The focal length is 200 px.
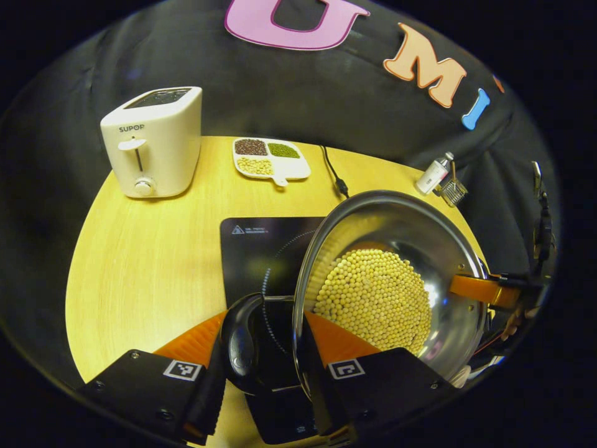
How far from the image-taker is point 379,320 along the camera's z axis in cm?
17.5

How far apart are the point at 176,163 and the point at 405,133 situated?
64.0 cm

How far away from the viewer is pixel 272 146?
16.30 inches

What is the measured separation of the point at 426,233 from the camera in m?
0.217

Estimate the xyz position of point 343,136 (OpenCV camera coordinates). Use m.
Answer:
(0.137, -0.278, 0.506)

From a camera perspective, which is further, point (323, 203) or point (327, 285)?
point (323, 203)

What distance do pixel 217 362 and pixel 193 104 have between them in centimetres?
31.5

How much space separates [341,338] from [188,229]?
0.226 metres

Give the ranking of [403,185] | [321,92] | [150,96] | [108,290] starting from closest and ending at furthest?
1. [108,290]
2. [150,96]
3. [321,92]
4. [403,185]

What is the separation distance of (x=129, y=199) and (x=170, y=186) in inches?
3.03

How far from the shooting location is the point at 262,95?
1.170 feet

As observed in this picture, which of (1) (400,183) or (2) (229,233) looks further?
(1) (400,183)

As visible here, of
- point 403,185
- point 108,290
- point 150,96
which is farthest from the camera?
point 403,185

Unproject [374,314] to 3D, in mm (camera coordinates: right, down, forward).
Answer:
(84, 105, 178)

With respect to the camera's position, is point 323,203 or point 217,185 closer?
point 217,185

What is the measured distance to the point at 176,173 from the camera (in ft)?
0.711

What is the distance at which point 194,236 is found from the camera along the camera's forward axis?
22.7 centimetres

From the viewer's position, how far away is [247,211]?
29.0cm

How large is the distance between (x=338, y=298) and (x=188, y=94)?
36.1 centimetres

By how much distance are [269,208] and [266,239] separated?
0.108 metres

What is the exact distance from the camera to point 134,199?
0.218 meters

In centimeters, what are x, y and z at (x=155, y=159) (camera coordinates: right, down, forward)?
(-16.5, -8.9, 17.8)

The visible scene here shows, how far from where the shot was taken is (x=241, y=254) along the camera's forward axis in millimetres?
190
